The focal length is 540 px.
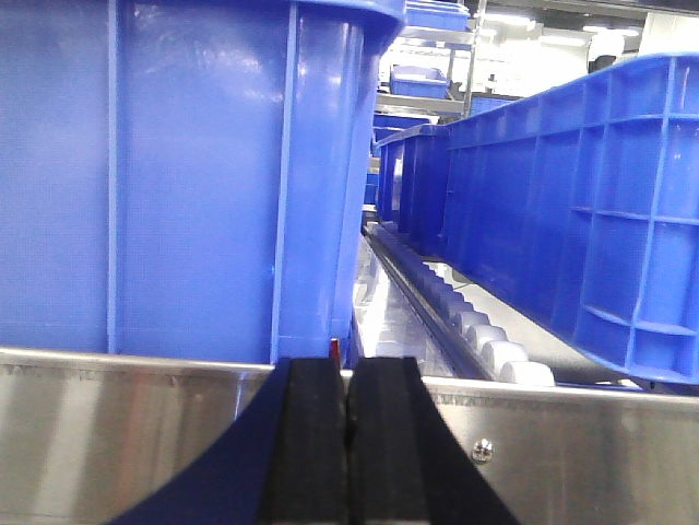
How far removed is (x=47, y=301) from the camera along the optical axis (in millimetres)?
236

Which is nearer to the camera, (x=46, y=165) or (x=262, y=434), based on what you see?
(x=262, y=434)

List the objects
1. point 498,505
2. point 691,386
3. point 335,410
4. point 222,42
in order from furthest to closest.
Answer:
point 691,386 → point 222,42 → point 335,410 → point 498,505

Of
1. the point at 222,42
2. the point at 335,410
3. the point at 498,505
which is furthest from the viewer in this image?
the point at 222,42

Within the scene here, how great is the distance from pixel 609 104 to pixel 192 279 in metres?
0.24

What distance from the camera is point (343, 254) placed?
243mm

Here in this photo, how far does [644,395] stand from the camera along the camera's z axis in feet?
0.72

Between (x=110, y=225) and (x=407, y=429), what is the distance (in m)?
0.18

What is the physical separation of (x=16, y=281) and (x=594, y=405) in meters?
0.24

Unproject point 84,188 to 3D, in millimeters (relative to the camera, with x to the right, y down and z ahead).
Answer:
(-102, -20, 220)

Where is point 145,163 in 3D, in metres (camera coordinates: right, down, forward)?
(-0.078, -0.030, 0.220)

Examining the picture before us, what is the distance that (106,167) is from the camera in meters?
0.22

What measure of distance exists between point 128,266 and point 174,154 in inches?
2.05

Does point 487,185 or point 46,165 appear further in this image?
point 487,185

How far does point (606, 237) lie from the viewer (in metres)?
0.29

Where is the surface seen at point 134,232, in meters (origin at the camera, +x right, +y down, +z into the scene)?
(-0.085, -0.002, 0.227)

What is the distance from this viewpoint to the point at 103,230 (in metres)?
0.23

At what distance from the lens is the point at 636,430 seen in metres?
0.21

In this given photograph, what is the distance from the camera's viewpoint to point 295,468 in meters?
0.08

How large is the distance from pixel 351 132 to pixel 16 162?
5.42 inches

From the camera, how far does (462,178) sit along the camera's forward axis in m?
0.56

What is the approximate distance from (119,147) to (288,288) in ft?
0.30
